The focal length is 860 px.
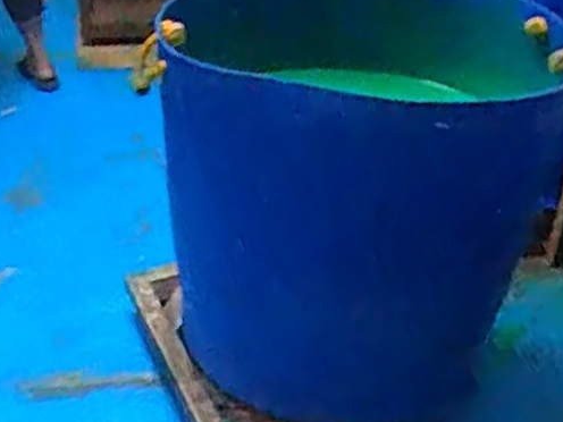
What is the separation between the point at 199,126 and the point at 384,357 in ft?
1.749

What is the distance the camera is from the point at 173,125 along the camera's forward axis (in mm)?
1313

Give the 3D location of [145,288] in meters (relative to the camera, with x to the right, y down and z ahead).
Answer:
(-0.269, 0.154, 1.693)

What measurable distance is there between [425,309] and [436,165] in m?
0.308

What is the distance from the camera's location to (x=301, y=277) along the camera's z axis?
58.60 inches

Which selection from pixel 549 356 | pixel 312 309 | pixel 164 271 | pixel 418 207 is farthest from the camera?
pixel 549 356

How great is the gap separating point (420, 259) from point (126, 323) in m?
0.639

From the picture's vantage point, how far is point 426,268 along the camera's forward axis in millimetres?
1409

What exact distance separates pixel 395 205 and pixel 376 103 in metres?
0.204

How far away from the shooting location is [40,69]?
2.385m

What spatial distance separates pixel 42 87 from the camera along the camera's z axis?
2.509 m

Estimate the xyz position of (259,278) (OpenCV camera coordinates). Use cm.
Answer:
(-4.1, 12.3, 157.5)

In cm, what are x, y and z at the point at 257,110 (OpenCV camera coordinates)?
(-3.6, -14.6, 124.7)

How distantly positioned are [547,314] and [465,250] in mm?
629

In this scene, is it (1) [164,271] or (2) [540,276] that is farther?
(2) [540,276]

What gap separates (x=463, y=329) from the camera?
1.482 meters

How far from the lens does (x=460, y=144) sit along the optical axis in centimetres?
122.0

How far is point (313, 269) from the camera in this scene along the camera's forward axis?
1.467 m

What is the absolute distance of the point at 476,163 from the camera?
125.6cm

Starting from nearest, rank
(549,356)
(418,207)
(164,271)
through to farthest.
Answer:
(418,207) → (164,271) → (549,356)

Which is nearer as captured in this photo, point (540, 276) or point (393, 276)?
point (393, 276)

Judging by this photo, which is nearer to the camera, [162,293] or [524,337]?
[162,293]

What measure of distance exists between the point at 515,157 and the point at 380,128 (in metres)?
0.209
